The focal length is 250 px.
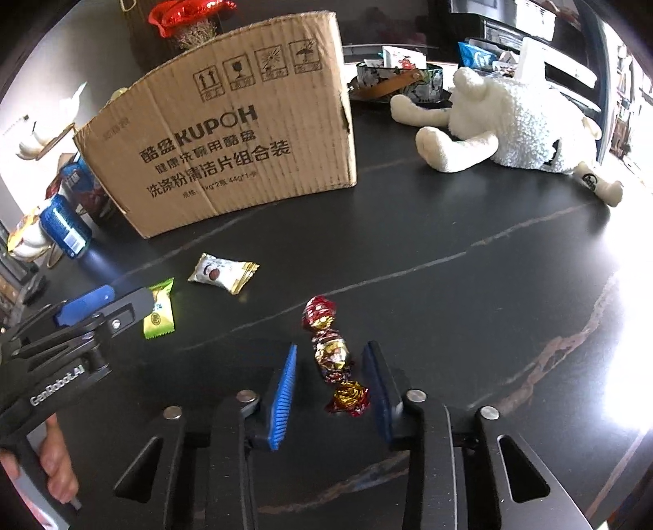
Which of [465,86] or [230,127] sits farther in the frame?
[465,86]

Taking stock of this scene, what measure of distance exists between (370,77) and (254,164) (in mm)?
271

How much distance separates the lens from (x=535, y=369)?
0.10 metres

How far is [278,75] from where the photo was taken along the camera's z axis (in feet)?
0.38

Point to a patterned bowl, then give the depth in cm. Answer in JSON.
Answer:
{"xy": [398, 82], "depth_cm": 26.6}

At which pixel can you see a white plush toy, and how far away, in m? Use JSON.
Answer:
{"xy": [509, 126], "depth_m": 0.164}

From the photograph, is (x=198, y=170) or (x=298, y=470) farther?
(x=198, y=170)

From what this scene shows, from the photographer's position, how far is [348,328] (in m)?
0.14

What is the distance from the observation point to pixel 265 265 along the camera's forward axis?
174 millimetres

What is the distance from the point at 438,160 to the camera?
191mm

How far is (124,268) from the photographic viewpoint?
8.10 inches

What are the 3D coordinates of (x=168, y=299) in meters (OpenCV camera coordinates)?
(-0.124, 0.014, 0.164)

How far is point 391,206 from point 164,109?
0.623 feet

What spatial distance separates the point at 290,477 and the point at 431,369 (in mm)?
93

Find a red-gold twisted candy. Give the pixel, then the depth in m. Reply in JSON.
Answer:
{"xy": [333, 354], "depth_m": 0.112}

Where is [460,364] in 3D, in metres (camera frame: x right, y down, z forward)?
(0.070, 0.045, 0.117)

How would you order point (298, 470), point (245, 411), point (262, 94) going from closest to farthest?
point (245, 411) → point (298, 470) → point (262, 94)

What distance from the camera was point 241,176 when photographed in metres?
0.18

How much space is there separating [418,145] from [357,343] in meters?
0.19

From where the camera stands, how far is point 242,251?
0.18 m
